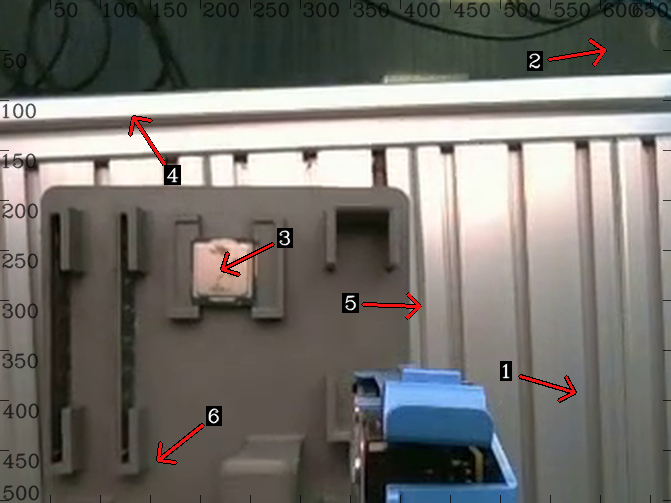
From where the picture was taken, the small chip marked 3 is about 45.2 cm away.
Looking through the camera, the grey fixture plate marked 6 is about 45.5 cm away.
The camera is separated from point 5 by 47.3 cm.
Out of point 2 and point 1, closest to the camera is point 1.
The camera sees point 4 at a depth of 48.1 cm.
